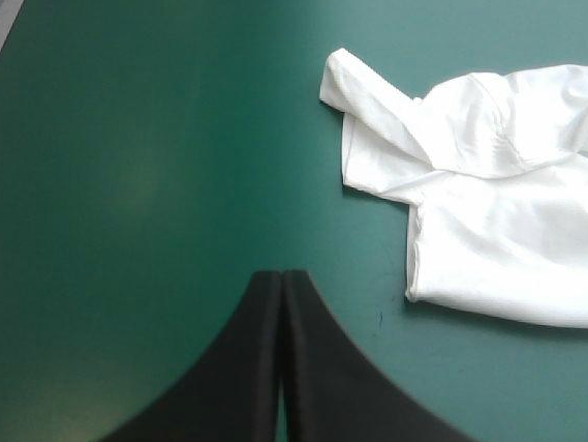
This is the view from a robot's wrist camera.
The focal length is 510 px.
Measured left/right from the fingertips, the T-shirt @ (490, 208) sits 6.0 in to the right.
Projected onto the approach axis, the distance from the fingertips to the T-shirt comes to 9.3 in.
